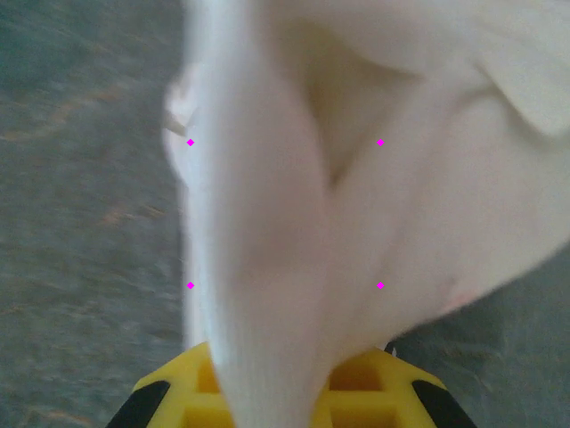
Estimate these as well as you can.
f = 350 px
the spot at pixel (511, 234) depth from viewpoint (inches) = 6.2
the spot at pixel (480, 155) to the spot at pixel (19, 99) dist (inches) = 15.7
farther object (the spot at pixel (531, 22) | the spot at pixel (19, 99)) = spot at pixel (19, 99)
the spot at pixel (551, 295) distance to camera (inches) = 6.2
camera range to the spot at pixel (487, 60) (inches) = 6.2
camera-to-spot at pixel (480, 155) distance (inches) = 6.2
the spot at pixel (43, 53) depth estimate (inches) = 12.6
